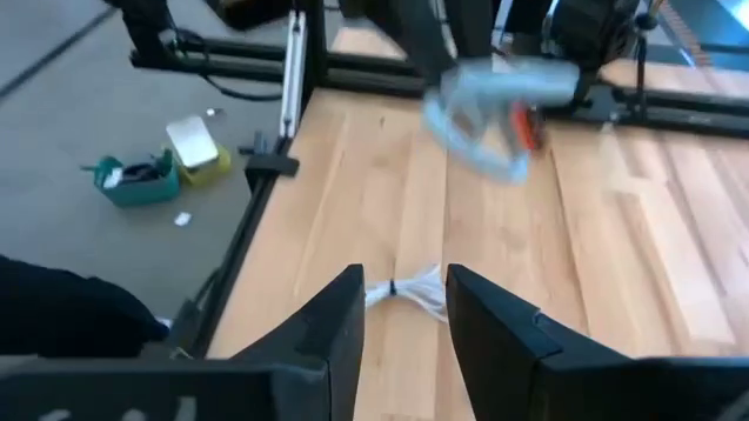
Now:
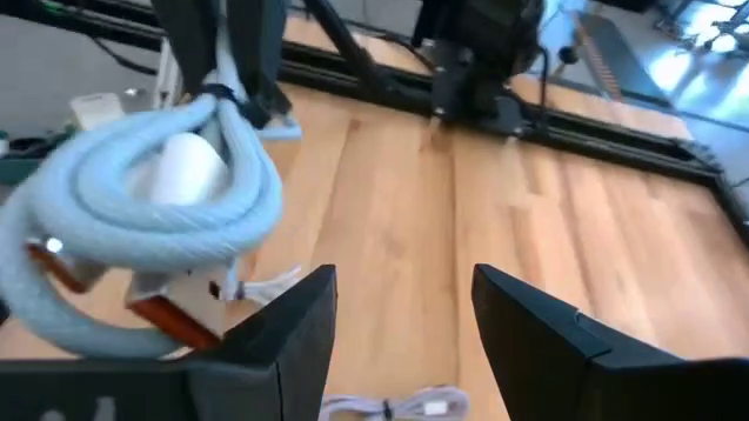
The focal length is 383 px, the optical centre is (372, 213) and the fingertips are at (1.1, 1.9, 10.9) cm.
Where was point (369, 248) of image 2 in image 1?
[490, 245]
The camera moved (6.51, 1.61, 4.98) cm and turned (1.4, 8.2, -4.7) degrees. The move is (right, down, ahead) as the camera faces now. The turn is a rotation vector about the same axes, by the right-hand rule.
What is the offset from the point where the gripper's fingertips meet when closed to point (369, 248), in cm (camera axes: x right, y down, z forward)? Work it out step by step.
Match in image 1: (490, 245)
Lens distortion: small
With the camera's turn undone = (490, 245) rotated by (-1.4, -8.2, 4.7) degrees = (429, 260)
Disparity in x = 429 − 369 = 60 px
Pixels from centre = 429 − 372 = 57 px
Depth = (focal length × move right − pixels from centre × move ahead) ÷ disparity = (383 × 6.51 − 57 × 4.98) ÷ 60 = (2493.33 − 283.86) ÷ 60 = 2209.47 ÷ 60 = 36.8 cm
Right of the camera = (x − centre x) × depth ÷ focal length = (369 − 372) × 36.8 ÷ 383 = -0.3 cm
Down from the camera = (y − centre y) × depth ÷ focal length = (248 − 213) × 36.8 ÷ 383 = 3.4 cm
Offset = (right, down, depth) − fingertips = (-0.3, 3.4, 36.8) − (1.1, 1.9, 10.9) = (-1.4, 1.5, 25.9) cm
Between the fingers? no
